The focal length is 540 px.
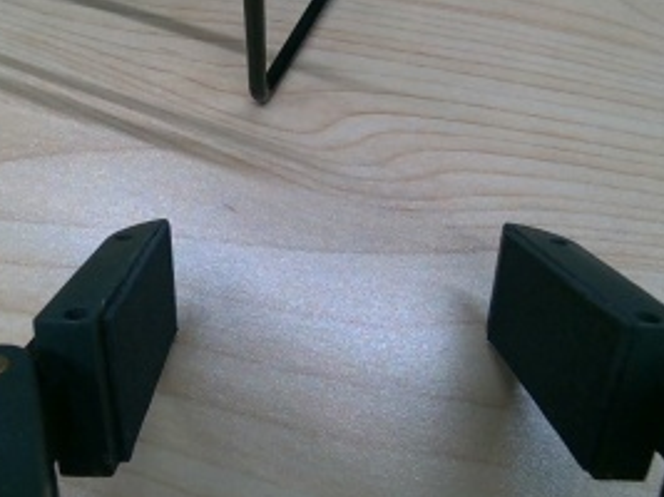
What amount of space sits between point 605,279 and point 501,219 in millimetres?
48

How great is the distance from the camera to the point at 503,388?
105mm

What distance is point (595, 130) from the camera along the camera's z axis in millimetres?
138

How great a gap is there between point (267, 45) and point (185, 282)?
0.070 metres

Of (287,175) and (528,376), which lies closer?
(528,376)

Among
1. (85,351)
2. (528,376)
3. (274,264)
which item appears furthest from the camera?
(274,264)

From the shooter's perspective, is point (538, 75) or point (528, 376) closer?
point (528, 376)

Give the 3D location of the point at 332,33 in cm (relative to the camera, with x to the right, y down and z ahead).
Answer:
(0.0, -5.9, 14.8)

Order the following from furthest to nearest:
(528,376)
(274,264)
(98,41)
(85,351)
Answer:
(98,41), (274,264), (528,376), (85,351)

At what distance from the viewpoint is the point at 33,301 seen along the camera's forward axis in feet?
0.345

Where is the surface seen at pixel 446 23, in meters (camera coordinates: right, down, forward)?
(0.032, -0.063, 0.152)

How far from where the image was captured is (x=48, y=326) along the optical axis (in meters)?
0.062

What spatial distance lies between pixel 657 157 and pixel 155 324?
0.123 m

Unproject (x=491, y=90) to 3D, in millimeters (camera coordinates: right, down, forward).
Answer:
(40, -41, 141)

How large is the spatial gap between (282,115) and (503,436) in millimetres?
86

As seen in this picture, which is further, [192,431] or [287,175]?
[287,175]

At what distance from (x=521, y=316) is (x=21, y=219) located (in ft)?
0.337

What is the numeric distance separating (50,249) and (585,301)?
3.96 inches

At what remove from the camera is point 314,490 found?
0.309ft

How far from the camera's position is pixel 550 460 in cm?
10.0

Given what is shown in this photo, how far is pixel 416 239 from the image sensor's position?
119mm

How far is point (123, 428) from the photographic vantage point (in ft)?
0.223

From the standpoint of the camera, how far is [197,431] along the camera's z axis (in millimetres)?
97
